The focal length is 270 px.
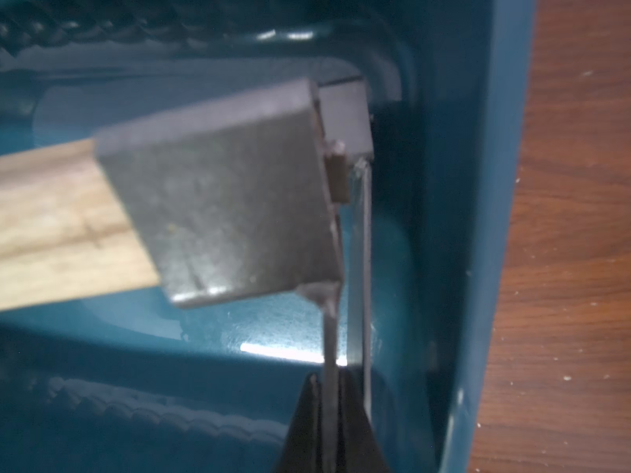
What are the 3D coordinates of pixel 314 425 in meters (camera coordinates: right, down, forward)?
(0.000, 0.043, 0.064)

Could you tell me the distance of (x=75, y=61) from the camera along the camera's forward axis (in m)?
0.132

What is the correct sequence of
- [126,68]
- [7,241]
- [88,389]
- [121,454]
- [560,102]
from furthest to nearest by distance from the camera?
1. [88,389]
2. [121,454]
3. [126,68]
4. [560,102]
5. [7,241]

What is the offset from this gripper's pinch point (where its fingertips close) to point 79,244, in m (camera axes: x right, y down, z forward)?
(-0.059, -0.050, -0.035)

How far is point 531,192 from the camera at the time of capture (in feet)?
0.380

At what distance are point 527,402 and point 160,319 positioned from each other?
0.216 meters

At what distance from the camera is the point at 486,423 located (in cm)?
14.2

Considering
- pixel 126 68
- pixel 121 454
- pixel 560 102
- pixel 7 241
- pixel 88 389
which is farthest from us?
pixel 88 389

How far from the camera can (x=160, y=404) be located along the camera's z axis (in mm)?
184

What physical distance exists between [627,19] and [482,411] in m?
0.174

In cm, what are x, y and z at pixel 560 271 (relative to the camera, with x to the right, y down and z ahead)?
(11.4, 1.5, 12.0)

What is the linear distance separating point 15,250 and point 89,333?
16.5 cm

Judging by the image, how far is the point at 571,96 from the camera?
4.18 inches

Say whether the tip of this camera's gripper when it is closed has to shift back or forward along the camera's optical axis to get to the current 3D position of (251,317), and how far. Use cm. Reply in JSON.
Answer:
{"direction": "forward", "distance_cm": 6.5}

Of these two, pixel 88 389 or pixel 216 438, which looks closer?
pixel 216 438

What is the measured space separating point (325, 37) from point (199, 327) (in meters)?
0.162

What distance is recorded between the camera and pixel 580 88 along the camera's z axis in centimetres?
10.5

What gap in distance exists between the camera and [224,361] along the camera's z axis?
16.9 centimetres

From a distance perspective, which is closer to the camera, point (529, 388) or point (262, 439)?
point (529, 388)

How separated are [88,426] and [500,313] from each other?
0.262 metres

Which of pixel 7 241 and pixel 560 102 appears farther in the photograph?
pixel 560 102

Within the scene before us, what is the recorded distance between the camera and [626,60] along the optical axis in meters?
0.100

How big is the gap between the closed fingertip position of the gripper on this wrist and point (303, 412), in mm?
31

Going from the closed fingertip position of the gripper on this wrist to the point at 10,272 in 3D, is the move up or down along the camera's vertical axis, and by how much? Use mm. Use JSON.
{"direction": "up", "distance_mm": 44}

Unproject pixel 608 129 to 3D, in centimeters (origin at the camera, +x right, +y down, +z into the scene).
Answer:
(12.0, -4.1, 10.6)

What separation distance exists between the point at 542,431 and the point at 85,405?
287 millimetres

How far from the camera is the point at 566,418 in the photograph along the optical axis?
0.133 m
